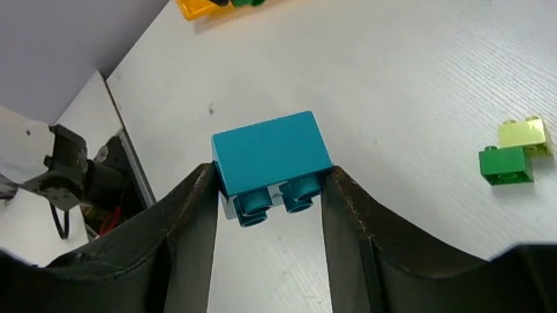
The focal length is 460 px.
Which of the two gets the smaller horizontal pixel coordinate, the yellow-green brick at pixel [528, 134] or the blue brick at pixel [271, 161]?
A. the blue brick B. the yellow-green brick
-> A.
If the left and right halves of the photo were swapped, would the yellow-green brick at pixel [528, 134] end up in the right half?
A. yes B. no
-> B.
